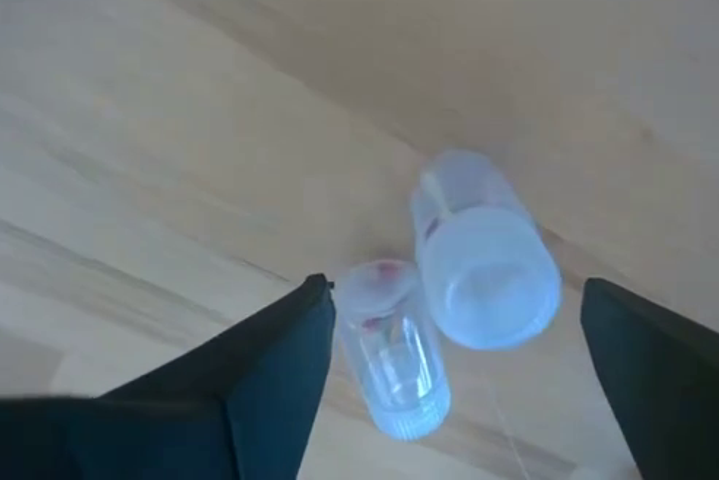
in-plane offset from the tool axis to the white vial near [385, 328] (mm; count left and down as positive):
(23, 44)
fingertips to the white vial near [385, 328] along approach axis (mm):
54
